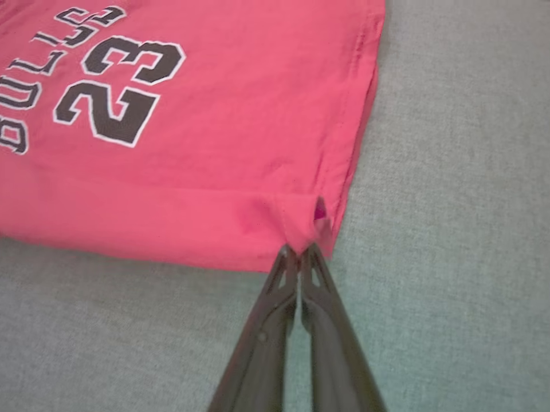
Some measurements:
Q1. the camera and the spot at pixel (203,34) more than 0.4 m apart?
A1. Nope

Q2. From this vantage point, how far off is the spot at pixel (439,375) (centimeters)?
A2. About 13.4 cm

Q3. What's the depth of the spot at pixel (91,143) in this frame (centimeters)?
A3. About 20.7 cm

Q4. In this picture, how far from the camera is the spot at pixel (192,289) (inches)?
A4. About 6.7 in

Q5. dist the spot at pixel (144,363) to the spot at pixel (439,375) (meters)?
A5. About 0.165 m

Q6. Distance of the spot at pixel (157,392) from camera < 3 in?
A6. Nope

